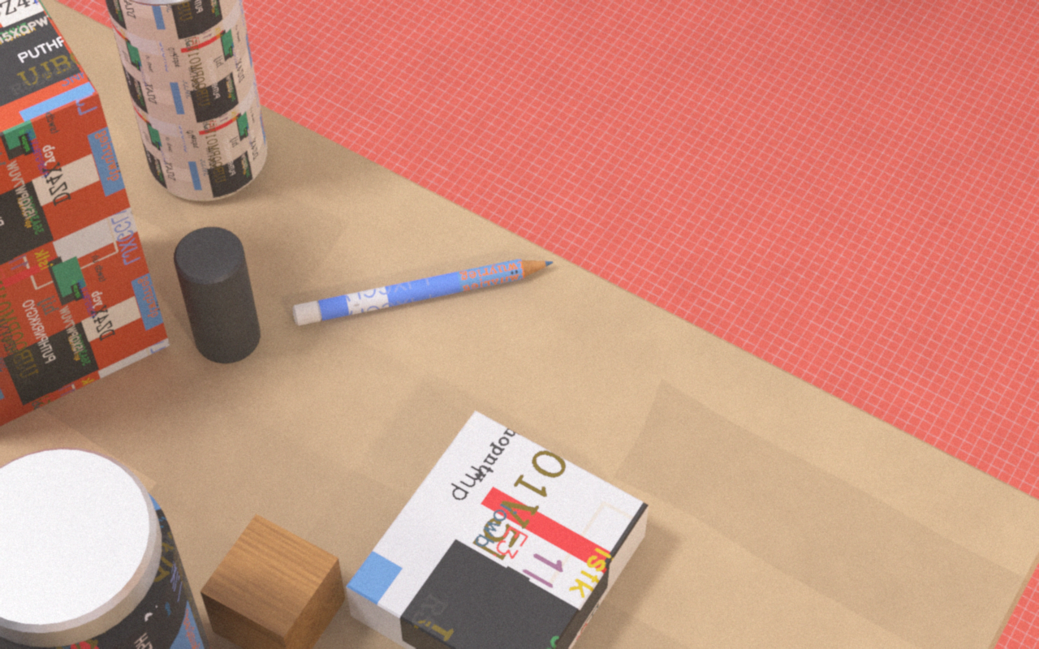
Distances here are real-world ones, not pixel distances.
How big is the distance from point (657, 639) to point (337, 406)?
16.4cm

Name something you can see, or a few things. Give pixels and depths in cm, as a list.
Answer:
- block (273, 590): 69.2 cm
- cylinder (217, 294): 74.3 cm

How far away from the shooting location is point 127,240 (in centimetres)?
72.4

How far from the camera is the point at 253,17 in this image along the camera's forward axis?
2.034 m

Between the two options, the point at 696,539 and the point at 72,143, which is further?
the point at 696,539

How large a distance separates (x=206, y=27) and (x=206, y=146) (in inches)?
2.78

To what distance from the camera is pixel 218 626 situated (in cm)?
71.3

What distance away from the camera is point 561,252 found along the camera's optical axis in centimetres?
186.8

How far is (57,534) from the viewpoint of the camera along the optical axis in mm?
593

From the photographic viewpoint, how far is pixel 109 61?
0.877 meters

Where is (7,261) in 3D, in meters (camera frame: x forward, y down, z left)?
(0.695, -0.023, 0.188)

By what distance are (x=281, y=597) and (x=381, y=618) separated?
0.134 feet

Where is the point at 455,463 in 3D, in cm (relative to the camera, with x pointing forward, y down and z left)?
(73.1, 5.4, 2.5)

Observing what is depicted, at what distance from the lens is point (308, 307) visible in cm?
79.3

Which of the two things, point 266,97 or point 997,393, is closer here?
point 997,393

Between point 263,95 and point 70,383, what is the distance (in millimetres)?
1233

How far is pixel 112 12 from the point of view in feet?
2.434

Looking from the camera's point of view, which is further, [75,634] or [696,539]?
[696,539]
